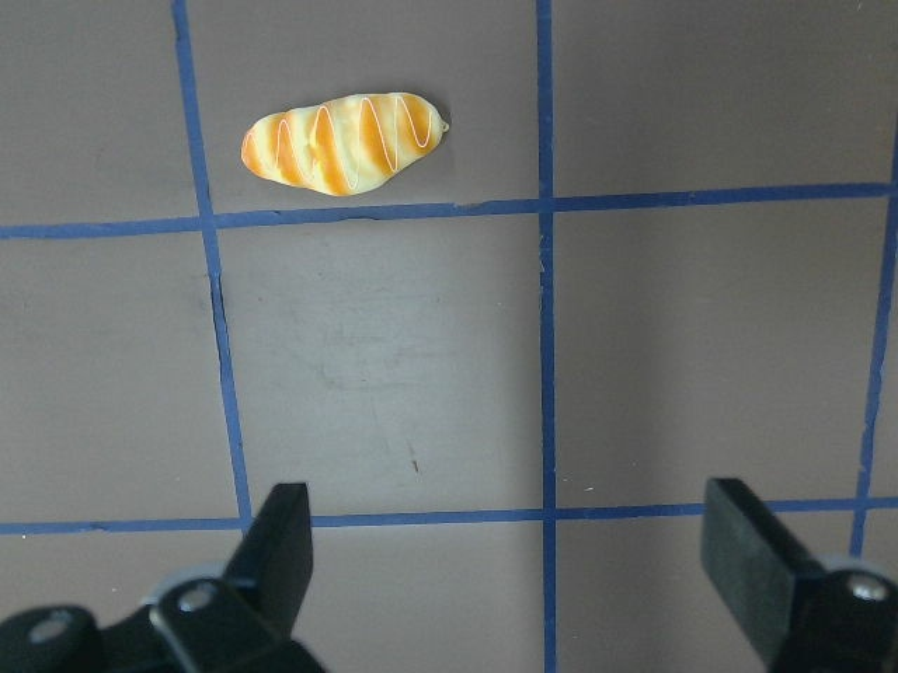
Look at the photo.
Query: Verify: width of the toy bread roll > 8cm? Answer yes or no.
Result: No
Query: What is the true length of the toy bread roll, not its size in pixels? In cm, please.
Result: 13.1cm
